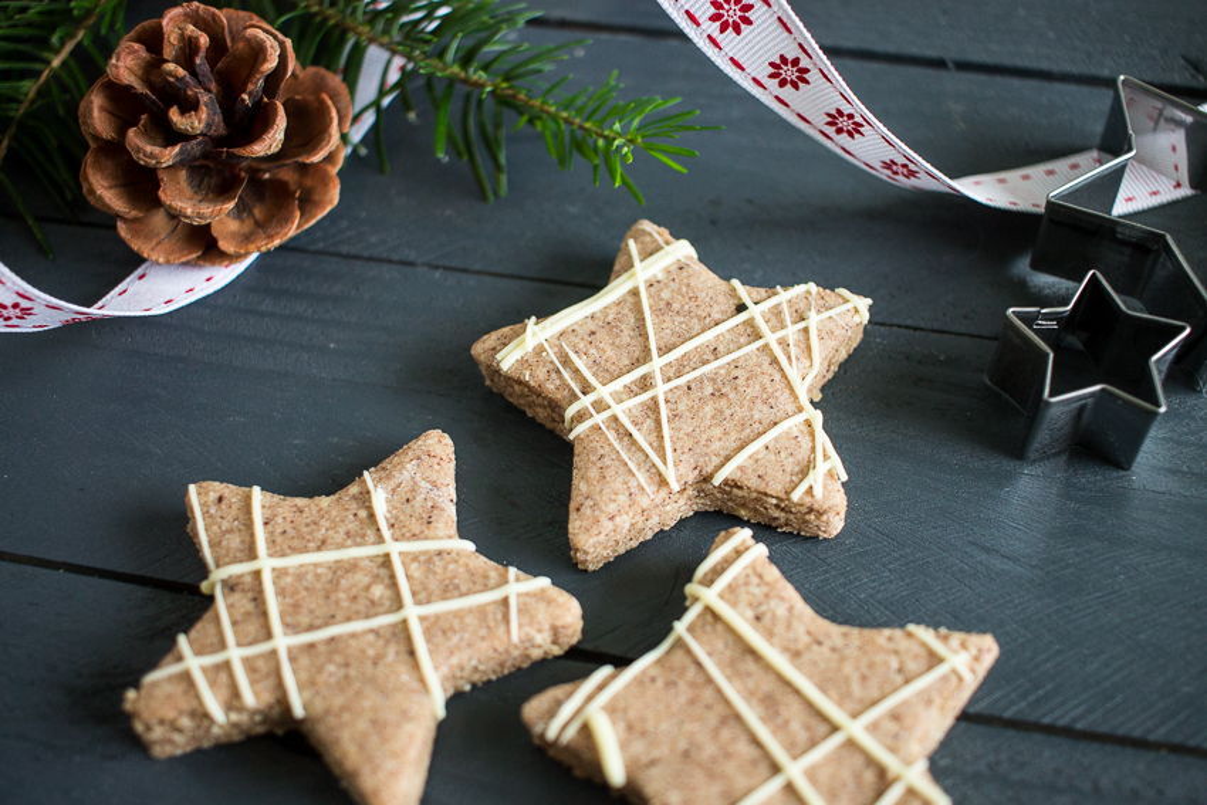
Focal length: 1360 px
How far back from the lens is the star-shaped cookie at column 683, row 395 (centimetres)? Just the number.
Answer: 22.0
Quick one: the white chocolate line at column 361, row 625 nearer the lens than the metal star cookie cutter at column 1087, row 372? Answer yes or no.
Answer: yes
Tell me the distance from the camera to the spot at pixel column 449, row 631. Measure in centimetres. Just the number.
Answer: 19.7
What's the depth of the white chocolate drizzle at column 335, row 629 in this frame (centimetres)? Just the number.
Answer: 19.6
